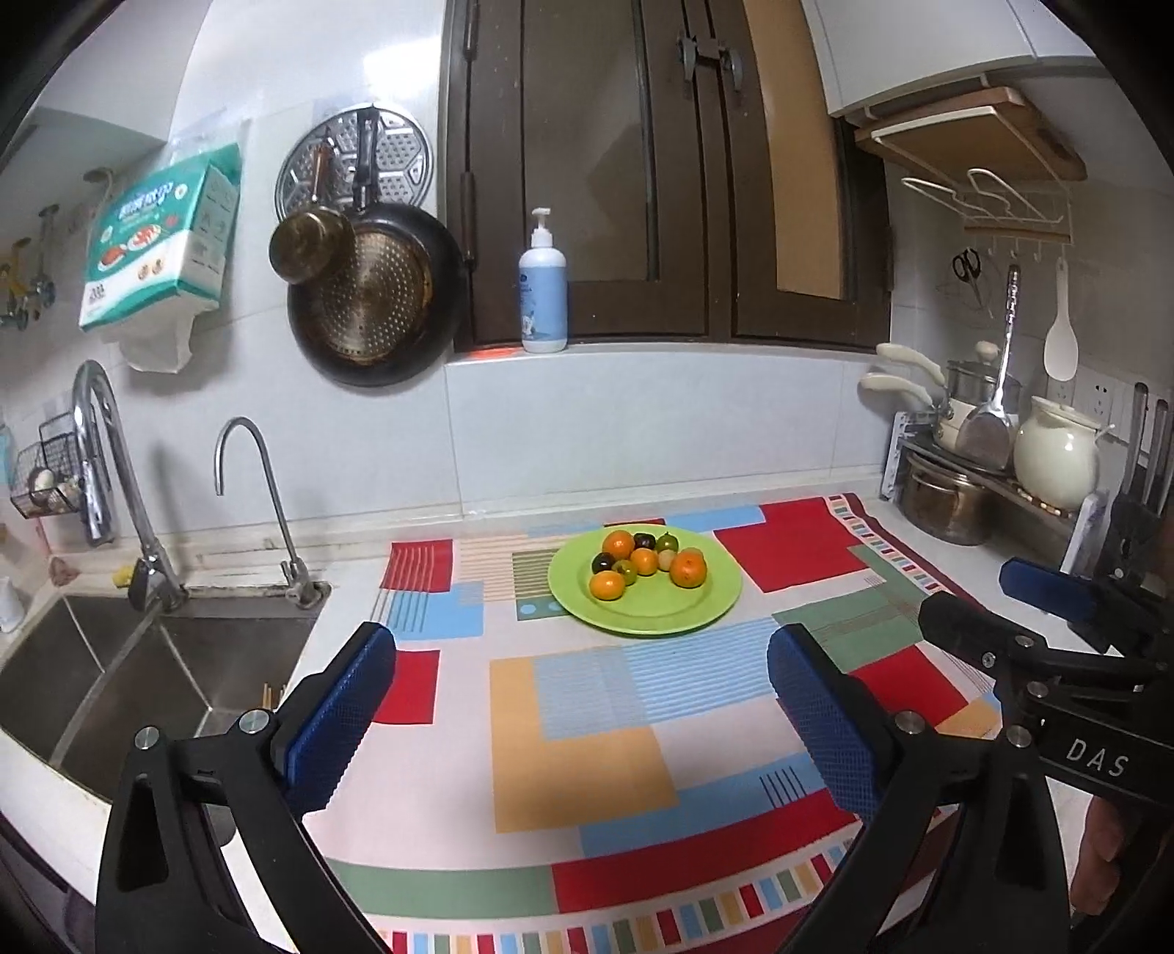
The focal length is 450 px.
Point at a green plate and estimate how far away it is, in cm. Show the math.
Location: (654, 607)
Opposite edges: (548, 580), (741, 580)
Size in pixels = 741 - 548 = 193 px
Real size ≈ 21.5 cm
Depth = focal length × real size / size in pixels = 450 × 21.5 / 193 = 50.1 cm
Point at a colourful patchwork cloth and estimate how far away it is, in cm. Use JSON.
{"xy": [552, 783], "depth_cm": 27.7}
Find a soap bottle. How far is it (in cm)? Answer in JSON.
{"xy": [544, 266], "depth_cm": 48.9}
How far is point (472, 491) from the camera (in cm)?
58.7
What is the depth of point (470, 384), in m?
0.53
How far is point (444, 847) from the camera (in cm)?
22.2
